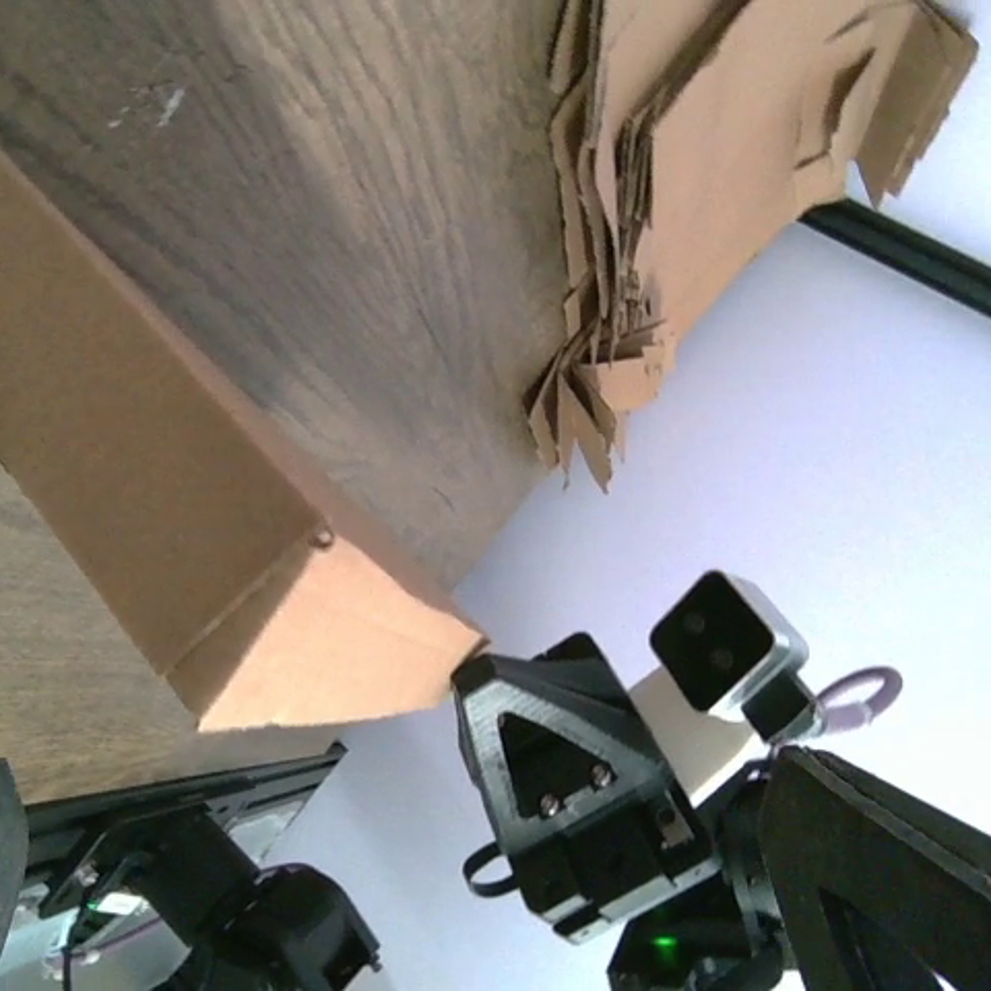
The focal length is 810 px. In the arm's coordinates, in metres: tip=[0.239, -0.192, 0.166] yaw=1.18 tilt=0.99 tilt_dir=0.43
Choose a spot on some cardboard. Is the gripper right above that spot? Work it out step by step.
Cardboard: at (259, 589)
Spot straight below the gripper: (23, 453)
Offset right in the image ~ 0.009 m
Offset up in the image ~ -0.006 m
Image right, in the arm's axes = (cos(yaw), sin(yaw)) = (cos(1.18), sin(1.18)) = (0.381, 0.925)
Image up, in the arm's axes = (-sin(yaw), cos(yaw)) = (-0.925, 0.381)
Move = offset right * image right + offset up * image up = 0.009 * (0.381, 0.925) + (-0.006) * (-0.925, 0.381) = (0.009, 0.006) m
Target = tip + move = (0.239, -0.192) + (0.009, 0.006) = (0.248, -0.186) m
Length of the move = sqrt(0.009**2 + 0.006**2) = 0.011 m
Lined up (within 0.02 m)? 0.011 < 0.02, so yes
